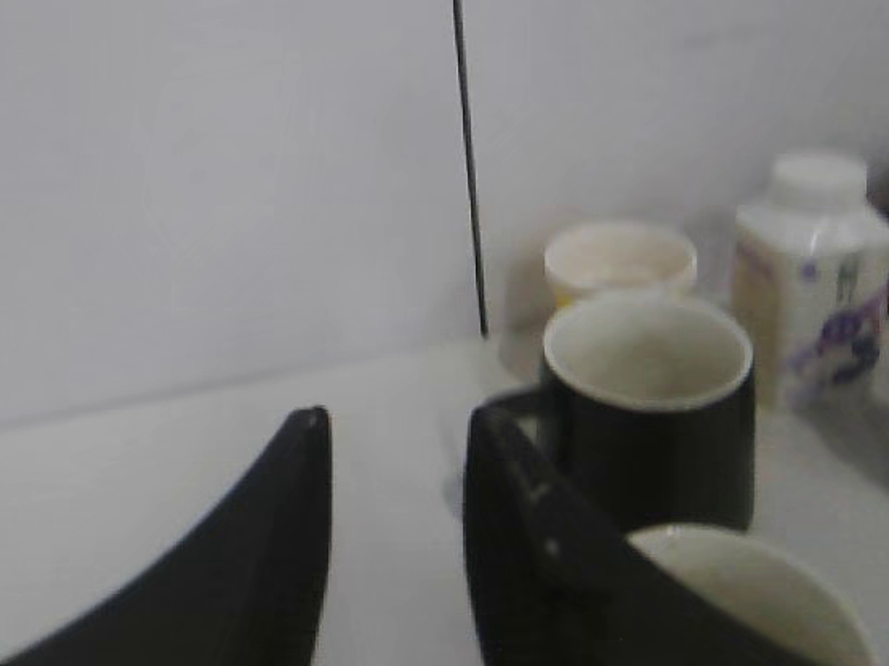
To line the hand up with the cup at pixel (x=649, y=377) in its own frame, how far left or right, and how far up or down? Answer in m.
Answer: right 0.121 m, down 0.107 m
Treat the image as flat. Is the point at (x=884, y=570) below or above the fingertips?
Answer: below
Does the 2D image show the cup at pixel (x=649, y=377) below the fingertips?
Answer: no
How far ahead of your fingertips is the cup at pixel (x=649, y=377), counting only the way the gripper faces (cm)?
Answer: about 22.0 cm
